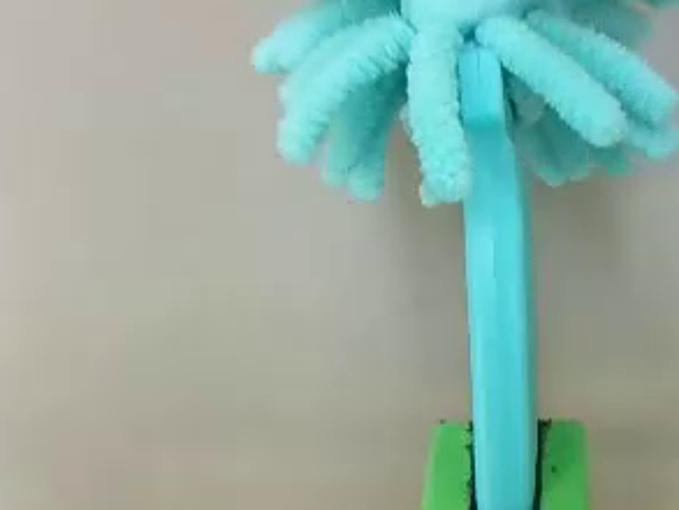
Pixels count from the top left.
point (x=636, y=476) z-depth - 9.6 inches
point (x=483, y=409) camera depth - 4.7 inches
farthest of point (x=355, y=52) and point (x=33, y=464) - point (x=33, y=464)
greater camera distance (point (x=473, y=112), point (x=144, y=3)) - point (x=144, y=3)
